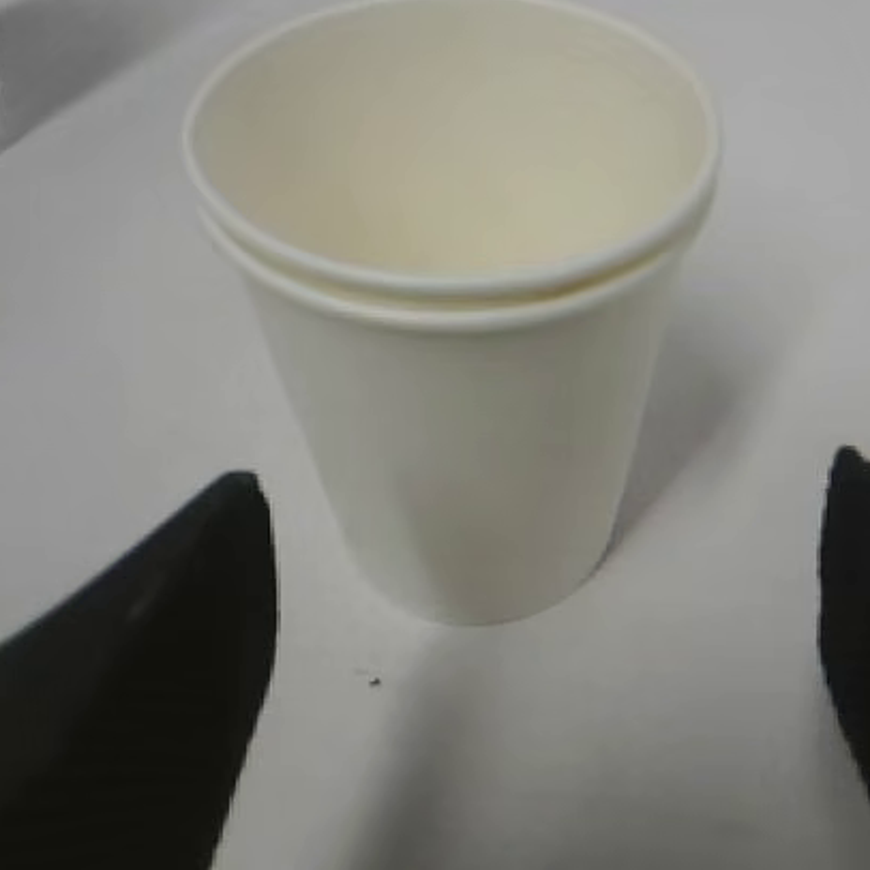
Give the along-axis distance from the fingertip plane to the cup at pixel x=459, y=292.
Answer:
Something like 0.5 inches.
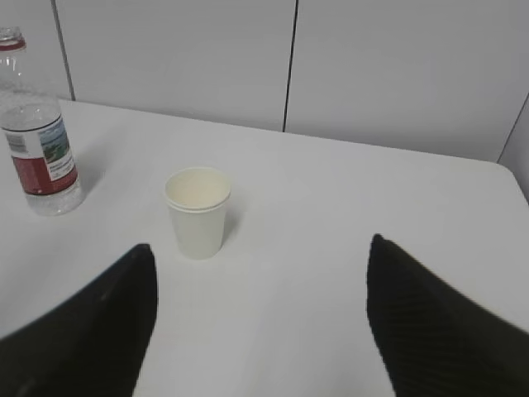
Give the along-axis distance from the fingertip plane to the bottle.
Answer:
Something like 13.5 inches.
